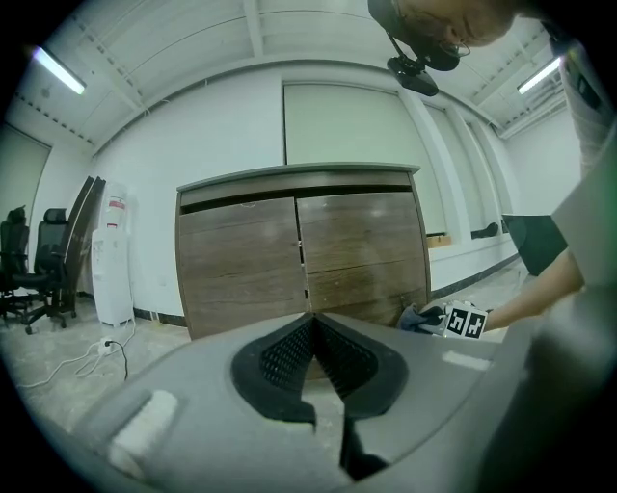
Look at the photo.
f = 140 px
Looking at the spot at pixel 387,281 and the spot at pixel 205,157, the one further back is the spot at pixel 205,157.
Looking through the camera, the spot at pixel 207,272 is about 35 centimetres away.
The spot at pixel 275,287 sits 36 centimetres from the camera.
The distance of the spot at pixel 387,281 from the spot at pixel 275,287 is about 30 centimetres.
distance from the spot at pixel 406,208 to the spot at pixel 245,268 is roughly 48 centimetres
